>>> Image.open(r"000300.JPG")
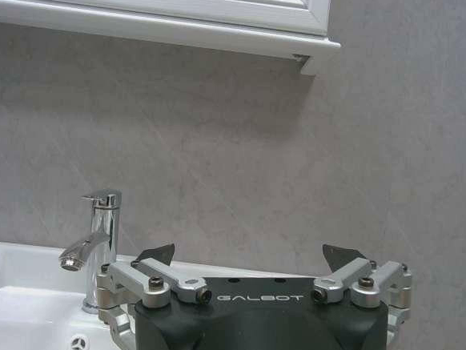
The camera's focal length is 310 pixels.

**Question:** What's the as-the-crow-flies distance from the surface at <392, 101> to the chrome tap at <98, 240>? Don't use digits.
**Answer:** five hundred fifty-seven millimetres

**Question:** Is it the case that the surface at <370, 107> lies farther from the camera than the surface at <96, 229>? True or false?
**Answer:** true

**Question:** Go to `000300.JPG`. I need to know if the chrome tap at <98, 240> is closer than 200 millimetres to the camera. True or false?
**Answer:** false

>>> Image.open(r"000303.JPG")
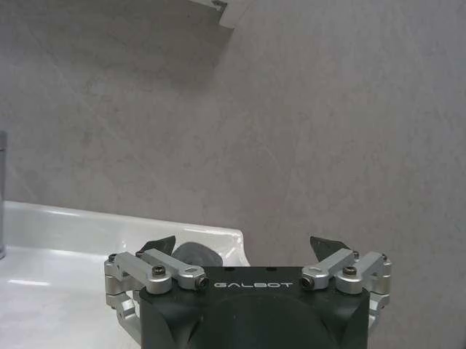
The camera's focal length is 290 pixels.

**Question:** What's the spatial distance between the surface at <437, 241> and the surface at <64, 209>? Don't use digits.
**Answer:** eight hundred nineteen millimetres

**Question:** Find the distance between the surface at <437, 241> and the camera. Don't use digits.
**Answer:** six hundred eighty-one millimetres

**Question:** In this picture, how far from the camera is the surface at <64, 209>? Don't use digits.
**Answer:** four hundred eighty-five millimetres

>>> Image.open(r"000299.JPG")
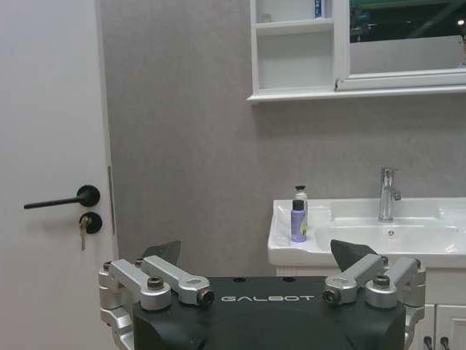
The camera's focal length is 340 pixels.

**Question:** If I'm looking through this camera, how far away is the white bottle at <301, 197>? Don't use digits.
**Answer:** one thousand ninety-seven millimetres

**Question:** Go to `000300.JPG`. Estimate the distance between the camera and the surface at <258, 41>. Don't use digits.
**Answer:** four hundred fifty-nine millimetres

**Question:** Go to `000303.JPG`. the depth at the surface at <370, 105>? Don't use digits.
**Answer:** five hundred eighty-five millimetres

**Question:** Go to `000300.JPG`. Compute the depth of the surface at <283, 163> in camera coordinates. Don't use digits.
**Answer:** five hundred seventy millimetres

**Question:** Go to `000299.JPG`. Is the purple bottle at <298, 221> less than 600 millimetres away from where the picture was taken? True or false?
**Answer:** false

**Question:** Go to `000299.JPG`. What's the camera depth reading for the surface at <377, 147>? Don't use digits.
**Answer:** one thousand two hundred twenty-one millimetres

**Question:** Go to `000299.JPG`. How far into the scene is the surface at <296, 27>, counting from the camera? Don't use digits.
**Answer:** one thousand one hundred thirty-three millimetres

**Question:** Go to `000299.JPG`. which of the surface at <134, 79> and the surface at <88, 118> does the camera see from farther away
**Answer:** the surface at <134, 79>

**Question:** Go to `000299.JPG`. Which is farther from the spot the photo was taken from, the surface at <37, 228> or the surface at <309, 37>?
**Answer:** the surface at <309, 37>

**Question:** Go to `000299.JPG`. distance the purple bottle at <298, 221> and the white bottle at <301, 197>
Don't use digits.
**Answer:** one hundred twenty-eight millimetres

